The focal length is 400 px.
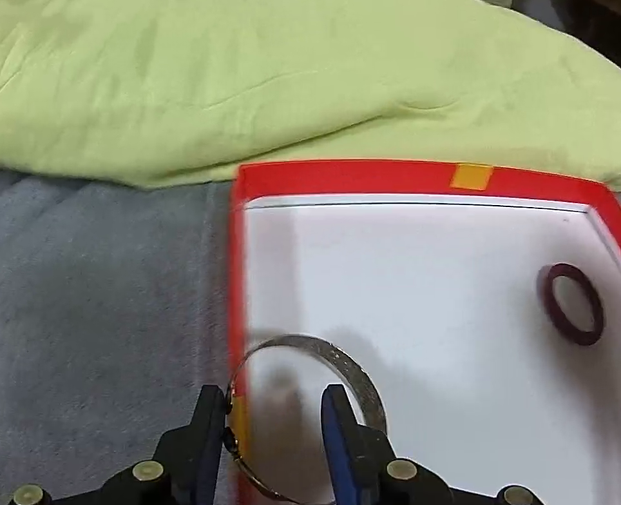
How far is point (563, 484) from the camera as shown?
12.8 centimetres

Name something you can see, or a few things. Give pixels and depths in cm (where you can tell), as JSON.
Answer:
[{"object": "maroon bangle", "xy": [571, 304]}, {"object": "silver bangle", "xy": [333, 352]}, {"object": "light green folded quilt", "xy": [172, 65], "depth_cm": 20.1}, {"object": "grey blanket", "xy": [11, 304], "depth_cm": 16.4}]

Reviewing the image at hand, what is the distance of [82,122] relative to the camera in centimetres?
18.4

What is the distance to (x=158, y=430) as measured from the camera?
138 millimetres

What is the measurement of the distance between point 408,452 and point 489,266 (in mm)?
114

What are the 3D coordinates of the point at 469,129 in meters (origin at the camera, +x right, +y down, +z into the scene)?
(0.112, -0.087, 0.253)

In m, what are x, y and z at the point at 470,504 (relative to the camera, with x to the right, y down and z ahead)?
(0.035, 0.050, 0.065)

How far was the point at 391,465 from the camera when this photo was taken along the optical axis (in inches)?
3.04

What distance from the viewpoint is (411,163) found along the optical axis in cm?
21.7

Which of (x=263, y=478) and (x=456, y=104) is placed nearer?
(x=263, y=478)

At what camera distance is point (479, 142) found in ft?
0.82

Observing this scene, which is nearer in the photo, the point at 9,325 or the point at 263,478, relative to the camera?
the point at 263,478

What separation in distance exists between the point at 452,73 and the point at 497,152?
65 mm

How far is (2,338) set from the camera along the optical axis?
0.493ft

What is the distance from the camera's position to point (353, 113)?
23.2 cm

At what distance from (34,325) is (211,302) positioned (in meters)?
0.09

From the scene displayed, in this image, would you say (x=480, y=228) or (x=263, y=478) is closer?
(x=263, y=478)

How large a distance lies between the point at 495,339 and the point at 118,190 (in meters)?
0.23
